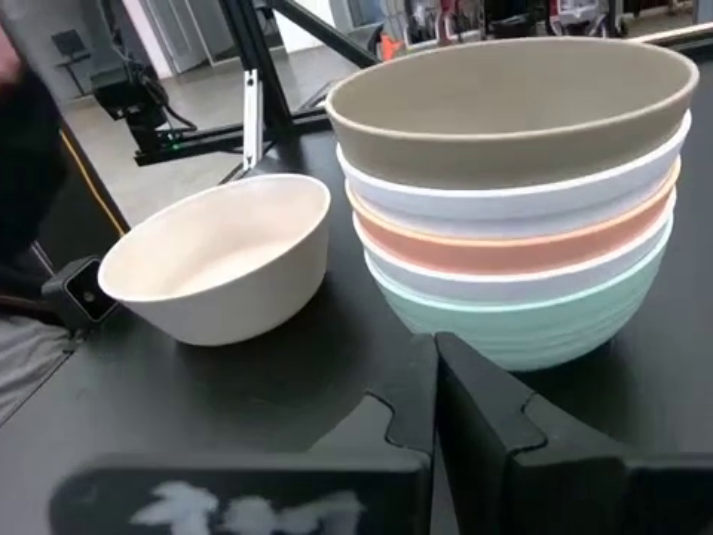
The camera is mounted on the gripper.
The camera's distance to pixel (556, 361) comes out to 8 inches.
The z-distance from the camera to pixel (140, 283) is 14 inches.
From the lens, pixel (121, 403) is about 13 inches away.
Comparing pixel (129, 330) and pixel (633, 162), the smaller distance from the camera belongs to pixel (633, 162).
From the viewpoint of this photo, pixel (646, 262) is 7 inches away.
